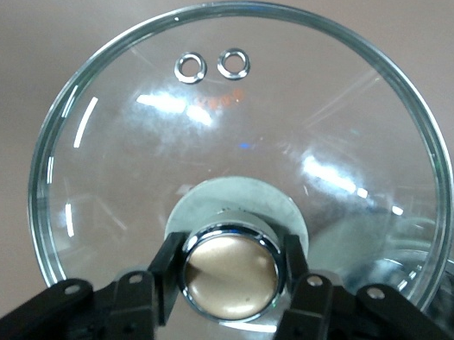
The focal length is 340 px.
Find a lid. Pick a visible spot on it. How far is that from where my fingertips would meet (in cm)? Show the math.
Where the fingertips would meet: at (233, 263), depth ~ 16.4 cm
Lid: at (264, 96), depth ~ 20.6 cm
Forward = object depth - fingertip depth = 20.6 - 16.4 = 4.2 cm
Right of the fingertips ~ 1.6 cm
Down from the fingertips ~ -8.7 cm
Straight-line distance = sqrt(forward**2 + right**2 + down**2) = sqrt(4.2**2 + 1.6**2 + (-8.7)**2) = 9.8 cm
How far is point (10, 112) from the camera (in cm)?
51.8
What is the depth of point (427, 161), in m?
0.18
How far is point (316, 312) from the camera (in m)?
0.09
